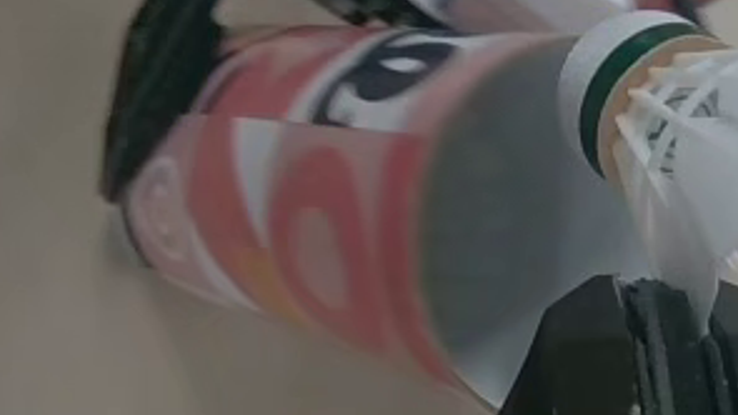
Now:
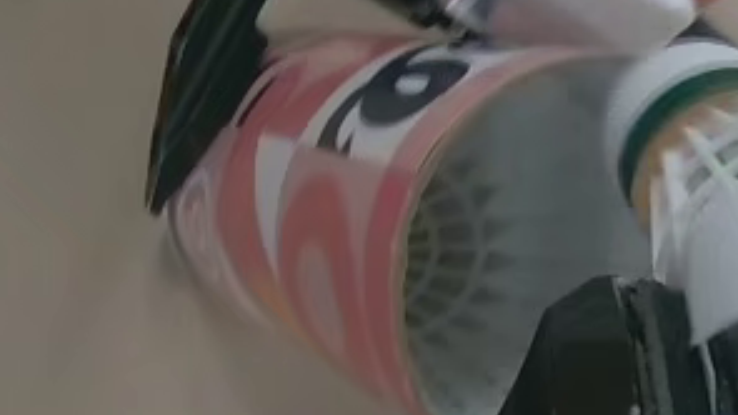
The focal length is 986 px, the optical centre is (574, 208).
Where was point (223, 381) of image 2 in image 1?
[163, 373]
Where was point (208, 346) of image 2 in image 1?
[149, 339]
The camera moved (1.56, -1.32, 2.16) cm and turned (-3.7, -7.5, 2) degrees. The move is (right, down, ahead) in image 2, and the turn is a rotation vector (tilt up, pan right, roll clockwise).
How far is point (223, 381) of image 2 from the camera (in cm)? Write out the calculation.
Same point in image 1: (163, 373)
Lens distortion: small
Without the rotation = (163, 373) rotated by (3.7, 7.5, -2) degrees = (315, 314)
Shift in x = 315 - 223 = 92 px
Pixels from centre = 315 - 574 = -259 px
Depth = (focal length * move right - pixels from centre * move ahead) / shift = (986 * 1.56 - (-259) * 2.16) / 92 = (1538.16 - (-559.44)) / 92 = 2097.6 / 92 = 22.8 cm
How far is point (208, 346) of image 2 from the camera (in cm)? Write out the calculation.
Same point in image 1: (149, 339)
Lens distortion: small
Without the rotation = (149, 339) rotated by (3.7, 7.5, -2) degrees = (300, 282)
Shift in x = 300 - 208 = 92 px
Pixels from centre = 300 - 574 = -274 px
Depth = (focal length * move right - pixels from centre * move ahead) / shift = (986 * 1.56 - (-274) * 2.16) / 92 = (1538.16 - (-591.84)) / 92 = 2130 / 92 = 23.2 cm
